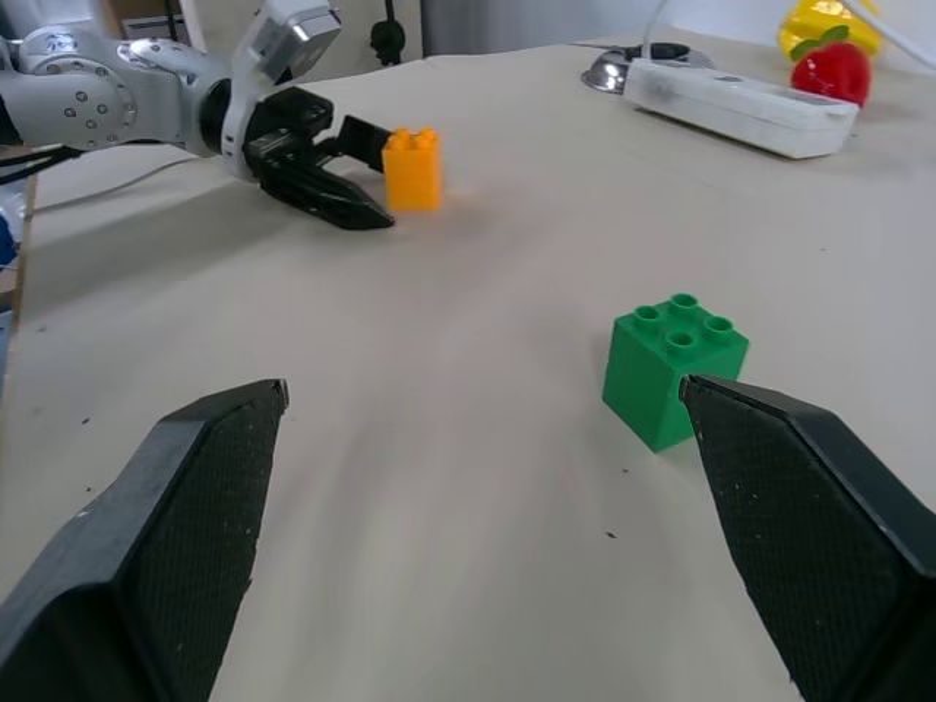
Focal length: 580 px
Question: How about the orange cube at <411, 157>, does it exceed 2 in across? Return JSON.
Answer: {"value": false}

